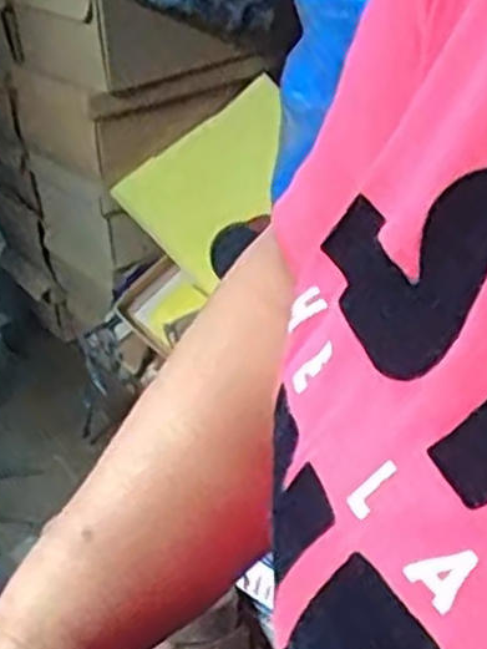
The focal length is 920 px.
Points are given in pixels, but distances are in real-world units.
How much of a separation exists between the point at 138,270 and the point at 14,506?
12.45 inches

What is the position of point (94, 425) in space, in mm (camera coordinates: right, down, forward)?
(-187, 127, 1153)

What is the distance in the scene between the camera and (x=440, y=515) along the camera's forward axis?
0.170 m

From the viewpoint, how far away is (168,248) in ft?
3.638

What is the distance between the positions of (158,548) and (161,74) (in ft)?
2.734

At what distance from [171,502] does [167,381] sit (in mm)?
48

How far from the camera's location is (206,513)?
12.99 inches

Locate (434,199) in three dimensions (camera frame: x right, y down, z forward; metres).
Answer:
(0.041, -0.026, 0.204)

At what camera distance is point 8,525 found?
104.7 centimetres

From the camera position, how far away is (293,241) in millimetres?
337

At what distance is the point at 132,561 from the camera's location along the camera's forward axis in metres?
0.322

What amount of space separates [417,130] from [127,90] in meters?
0.870

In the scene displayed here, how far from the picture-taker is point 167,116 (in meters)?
1.101

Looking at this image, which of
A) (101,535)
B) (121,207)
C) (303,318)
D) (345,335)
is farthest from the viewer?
(121,207)

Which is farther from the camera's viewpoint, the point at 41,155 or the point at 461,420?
the point at 41,155

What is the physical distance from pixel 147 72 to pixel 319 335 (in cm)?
89.0

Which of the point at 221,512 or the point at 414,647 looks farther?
the point at 221,512

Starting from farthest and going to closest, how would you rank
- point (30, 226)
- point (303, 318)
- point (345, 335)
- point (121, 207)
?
point (30, 226), point (121, 207), point (303, 318), point (345, 335)

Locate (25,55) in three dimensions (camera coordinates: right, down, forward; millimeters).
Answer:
(-263, -321, 1177)

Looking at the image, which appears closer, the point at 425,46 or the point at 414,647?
the point at 414,647

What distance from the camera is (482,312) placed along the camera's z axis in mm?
184

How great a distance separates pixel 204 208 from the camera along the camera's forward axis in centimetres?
113.4

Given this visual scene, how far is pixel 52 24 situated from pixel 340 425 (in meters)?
1.034
